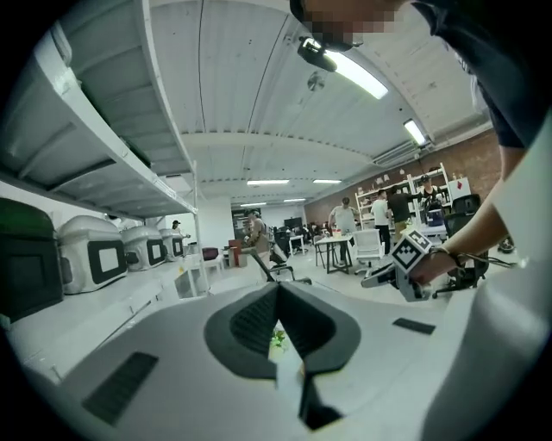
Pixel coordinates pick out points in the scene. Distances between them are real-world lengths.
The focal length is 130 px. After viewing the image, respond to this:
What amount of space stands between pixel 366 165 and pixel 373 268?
11.784 ft

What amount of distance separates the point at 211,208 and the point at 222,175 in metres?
1.647

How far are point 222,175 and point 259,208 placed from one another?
2.108 metres

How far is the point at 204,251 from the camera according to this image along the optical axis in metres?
2.148

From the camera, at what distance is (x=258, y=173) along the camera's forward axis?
3696 mm

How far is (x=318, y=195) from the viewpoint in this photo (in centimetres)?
553.9

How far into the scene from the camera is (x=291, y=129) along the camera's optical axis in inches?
81.35

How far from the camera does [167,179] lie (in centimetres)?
314.5

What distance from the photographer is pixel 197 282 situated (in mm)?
2475

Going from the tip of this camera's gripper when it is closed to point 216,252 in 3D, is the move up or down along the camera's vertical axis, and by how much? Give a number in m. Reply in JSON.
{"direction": "down", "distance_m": 0.581}

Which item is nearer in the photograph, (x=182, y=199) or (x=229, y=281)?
(x=182, y=199)

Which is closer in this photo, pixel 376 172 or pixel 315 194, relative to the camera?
pixel 376 172

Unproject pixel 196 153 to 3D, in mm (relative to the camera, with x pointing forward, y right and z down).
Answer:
(2201, -1595, -1311)

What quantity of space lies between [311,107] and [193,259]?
2.427 m

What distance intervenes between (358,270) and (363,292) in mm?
674

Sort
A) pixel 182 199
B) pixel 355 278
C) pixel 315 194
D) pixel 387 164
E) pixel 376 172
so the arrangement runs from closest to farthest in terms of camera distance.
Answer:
pixel 182 199 → pixel 355 278 → pixel 387 164 → pixel 376 172 → pixel 315 194

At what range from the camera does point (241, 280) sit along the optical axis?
1.286 metres

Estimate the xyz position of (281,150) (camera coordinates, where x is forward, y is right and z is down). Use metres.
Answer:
(2.671, 0.125, -1.524)

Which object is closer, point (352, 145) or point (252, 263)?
point (352, 145)

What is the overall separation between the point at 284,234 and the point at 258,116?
8.212 ft

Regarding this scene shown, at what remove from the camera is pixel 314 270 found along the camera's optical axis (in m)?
2.984

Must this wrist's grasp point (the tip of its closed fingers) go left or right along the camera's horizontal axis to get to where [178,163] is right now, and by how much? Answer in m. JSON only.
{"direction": "left", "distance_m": 0.862}

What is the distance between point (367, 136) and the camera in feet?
7.513

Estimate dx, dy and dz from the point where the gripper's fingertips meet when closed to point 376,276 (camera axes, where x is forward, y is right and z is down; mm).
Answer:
(160, 252, 97)

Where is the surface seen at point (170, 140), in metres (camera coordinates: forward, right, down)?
(0.654, -0.714, -0.531)

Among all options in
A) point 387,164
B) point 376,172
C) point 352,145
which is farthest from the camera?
point 376,172

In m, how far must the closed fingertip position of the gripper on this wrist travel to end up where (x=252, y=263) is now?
4.675
